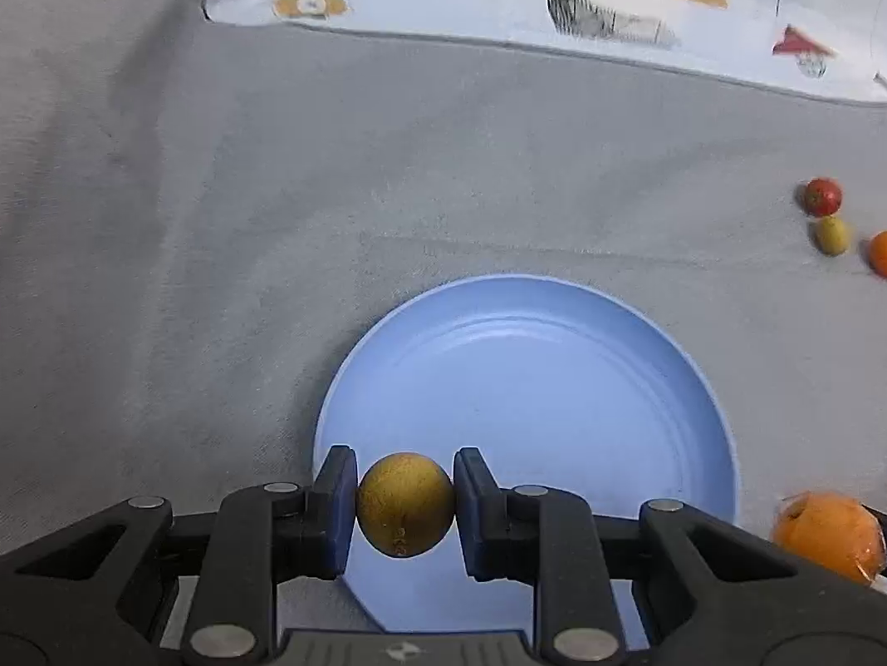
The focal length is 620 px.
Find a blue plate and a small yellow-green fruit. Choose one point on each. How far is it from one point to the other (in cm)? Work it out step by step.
Blue plate: pixel (571, 392), depth ≈ 29.0 cm
Small yellow-green fruit: pixel (405, 497), depth ≈ 12.8 cm
Difference in the image plane ≈ 7.9 cm
Depth difference = 29.0 - 12.8 = 16.2 cm
Total distance = sqrt(difference in the image plane^2 + depth difference^2) = sqrt(7.9^2 + 16.2^2) = 18.0 cm
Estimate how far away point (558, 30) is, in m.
0.472
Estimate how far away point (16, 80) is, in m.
0.216
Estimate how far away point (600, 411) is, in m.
0.286
